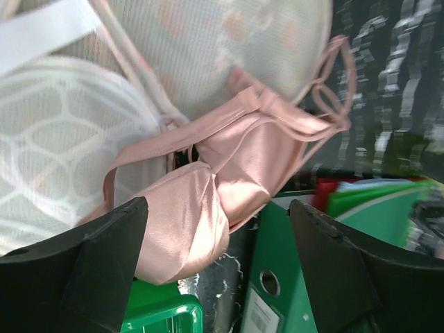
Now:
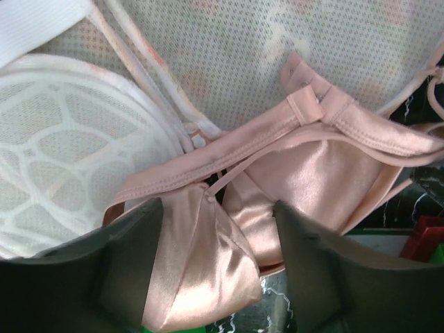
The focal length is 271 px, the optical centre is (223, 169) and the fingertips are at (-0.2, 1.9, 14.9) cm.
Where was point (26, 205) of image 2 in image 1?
[10, 195]
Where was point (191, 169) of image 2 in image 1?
[176, 141]
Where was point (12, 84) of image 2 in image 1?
[25, 79]
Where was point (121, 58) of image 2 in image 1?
[120, 63]
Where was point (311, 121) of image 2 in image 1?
[253, 110]
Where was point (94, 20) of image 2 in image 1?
[100, 33]
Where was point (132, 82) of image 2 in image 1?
[128, 81]
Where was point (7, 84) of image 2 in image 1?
[21, 79]
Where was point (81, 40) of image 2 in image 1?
[87, 48]
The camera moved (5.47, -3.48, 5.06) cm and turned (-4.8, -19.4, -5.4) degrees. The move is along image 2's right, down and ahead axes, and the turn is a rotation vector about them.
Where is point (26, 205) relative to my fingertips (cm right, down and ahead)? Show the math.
In image 1: (10, 195)
Lens distortion: small
With the camera's turn undone = (10, 195) rotated by (4.8, 19.4, 5.4) degrees = (131, 157)
Disparity in x = 131 − 26 = 105 px
Pixels from centre = 131 − 223 = -92 px
Depth = (focal length × move right − pixels from centre × move ahead) / disparity = (271 × 5.47 − (-92) × 5.06) / 105 = (1482.37 − (-465.52)) / 105 = 1947.89 / 105 = 18.6 cm
Right of the camera ≈ -13.7 cm
Down from the camera ≈ 2.5 cm
From the fingertips = (right, down, depth) − fingertips = (-13.7, 2.5, 18.6) − (-0.2, 1.9, 14.9) = (-13.5, 0.6, 3.7) cm
Between the fingers? no
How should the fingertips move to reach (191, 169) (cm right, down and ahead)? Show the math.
In image 1: (176, 141)
Lens distortion: small
With the camera's turn undone = (176, 141) rotated by (4.8, 19.4, 5.4) degrees = (273, 118)
Disparity in x = 273 − 191 = 82 px
Pixels from centre = 273 − 223 = 50 px
Depth = (focal length × move right − pixels from centre × move ahead) / disparity = (271 × 5.47 − 50 × 5.06) / 82 = (1482.37 − 253) / 82 = 1229.37 / 82 = 15.0 cm
Right of the camera = (x − centre x) × depth / focal length = (191 − 223) × 15.0 / 271 = -1.8 cm
Down from the camera = (y − centre y) × depth / focal length = (169 − 169) × 15.0 / 271 = 0.0 cm
From the fingertips = (right, down, depth) − fingertips = (-1.8, 0.0, 15.0) − (-0.2, 1.9, 14.9) = (-1.6, -1.9, 0.1) cm
Between the fingers? maybe
